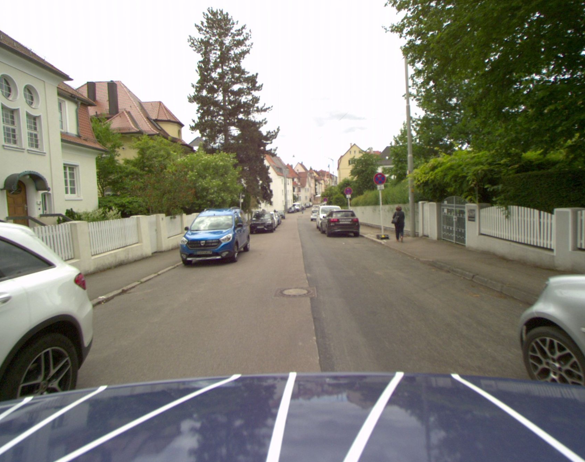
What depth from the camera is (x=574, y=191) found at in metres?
6.84

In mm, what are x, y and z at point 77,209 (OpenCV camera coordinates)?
(-11474, -1145, 16964)

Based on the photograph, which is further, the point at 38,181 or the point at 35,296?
the point at 38,181

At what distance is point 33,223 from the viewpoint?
1164cm

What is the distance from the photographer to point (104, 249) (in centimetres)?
963

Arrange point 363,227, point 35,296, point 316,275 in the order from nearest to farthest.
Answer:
1. point 35,296
2. point 316,275
3. point 363,227

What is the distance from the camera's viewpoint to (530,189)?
811cm

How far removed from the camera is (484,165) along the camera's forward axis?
406 inches

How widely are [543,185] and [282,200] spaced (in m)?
72.7

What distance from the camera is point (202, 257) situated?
9.40m

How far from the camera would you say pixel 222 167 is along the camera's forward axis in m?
21.1

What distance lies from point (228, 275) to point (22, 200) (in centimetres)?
1022

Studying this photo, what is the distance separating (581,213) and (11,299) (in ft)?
31.2

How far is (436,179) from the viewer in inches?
446

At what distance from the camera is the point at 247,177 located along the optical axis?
31.7 metres

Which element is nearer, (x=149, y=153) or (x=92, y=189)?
(x=92, y=189)

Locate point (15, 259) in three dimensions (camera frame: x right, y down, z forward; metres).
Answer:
(-2.16, 0.22, 2.50)

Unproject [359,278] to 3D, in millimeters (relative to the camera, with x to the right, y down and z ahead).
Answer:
(1718, 1199, 8109)

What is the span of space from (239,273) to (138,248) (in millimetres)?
4788

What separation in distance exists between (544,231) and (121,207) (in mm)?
19522

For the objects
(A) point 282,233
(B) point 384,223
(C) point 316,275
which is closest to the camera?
(C) point 316,275

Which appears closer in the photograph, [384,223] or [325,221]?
[325,221]

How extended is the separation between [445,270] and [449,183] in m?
3.46
